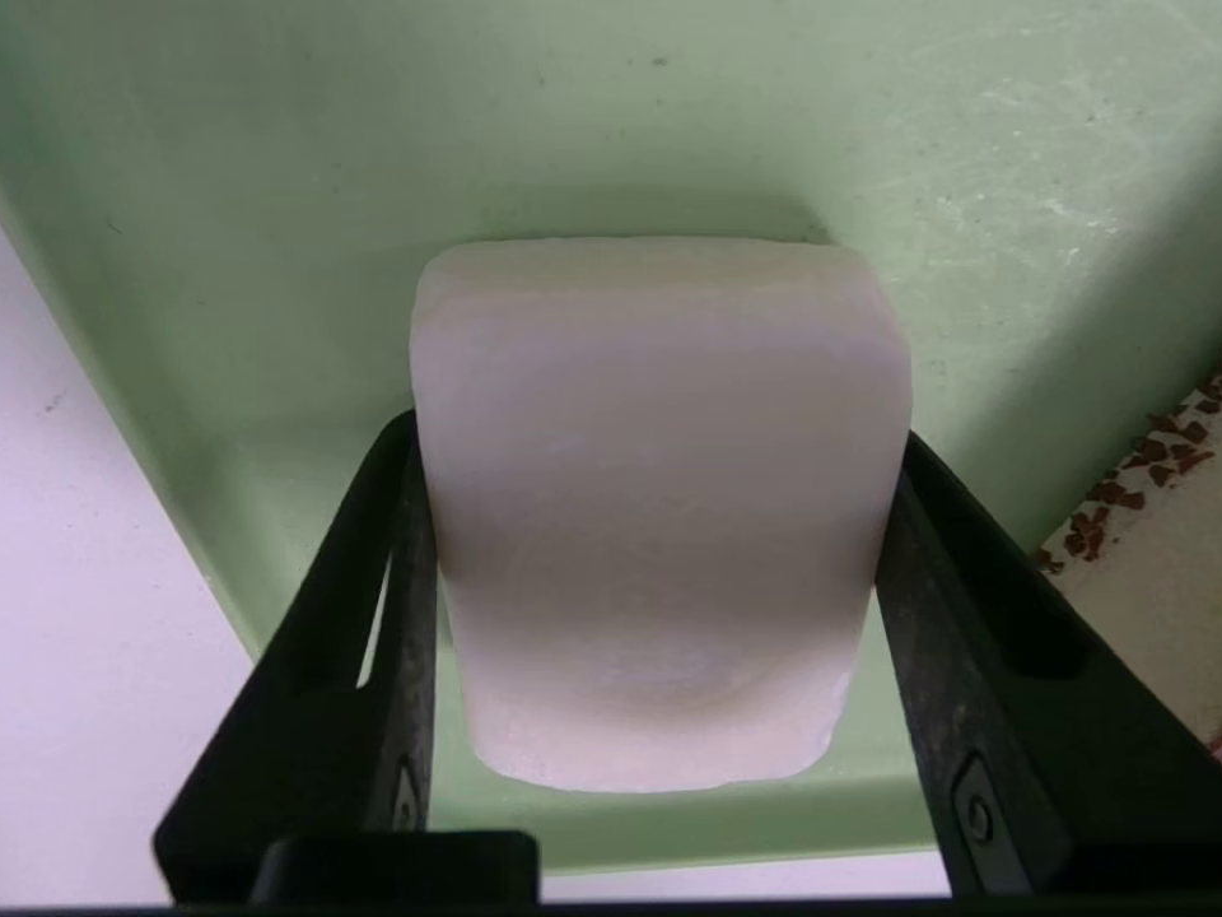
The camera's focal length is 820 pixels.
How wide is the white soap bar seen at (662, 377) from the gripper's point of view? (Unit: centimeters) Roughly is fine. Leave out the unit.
6

